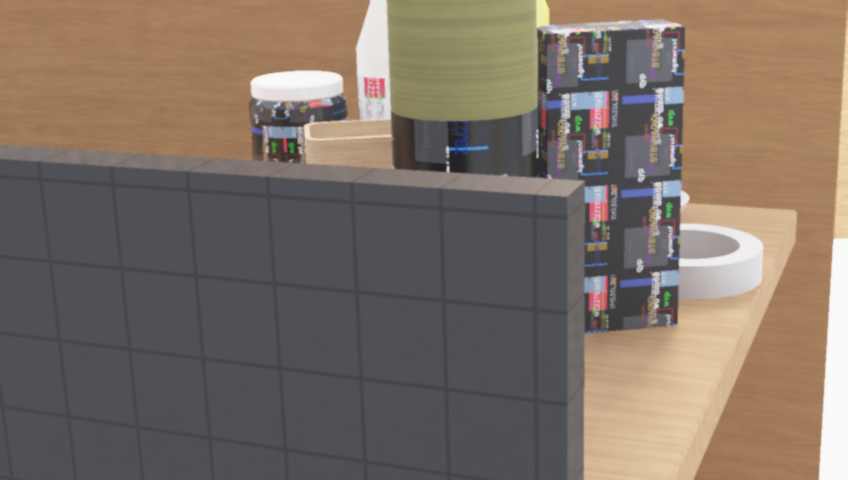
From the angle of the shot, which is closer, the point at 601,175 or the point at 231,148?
the point at 601,175

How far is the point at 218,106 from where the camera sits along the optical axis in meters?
1.631

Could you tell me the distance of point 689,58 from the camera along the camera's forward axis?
1397 millimetres

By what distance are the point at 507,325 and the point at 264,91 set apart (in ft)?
2.590

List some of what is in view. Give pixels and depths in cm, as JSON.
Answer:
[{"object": "box", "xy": [619, 158], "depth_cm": 81.3}]

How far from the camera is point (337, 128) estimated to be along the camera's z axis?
3.590 ft

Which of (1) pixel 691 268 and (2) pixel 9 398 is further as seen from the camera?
(1) pixel 691 268

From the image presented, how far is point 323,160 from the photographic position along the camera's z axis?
1031 mm

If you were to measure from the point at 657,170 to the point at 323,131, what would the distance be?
362 millimetres

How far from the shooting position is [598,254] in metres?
0.829

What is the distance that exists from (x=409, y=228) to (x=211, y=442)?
0.115 metres

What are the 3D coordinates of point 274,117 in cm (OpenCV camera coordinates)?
(-13.2, -10.8, 115.4)

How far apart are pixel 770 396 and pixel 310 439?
111.7cm

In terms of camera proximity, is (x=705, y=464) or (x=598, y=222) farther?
(x=705, y=464)

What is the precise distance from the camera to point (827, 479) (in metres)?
2.320

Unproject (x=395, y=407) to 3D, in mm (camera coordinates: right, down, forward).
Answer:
(-9, 55, 424)

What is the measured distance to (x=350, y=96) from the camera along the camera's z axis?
1.559m

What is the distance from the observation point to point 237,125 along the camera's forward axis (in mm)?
1628
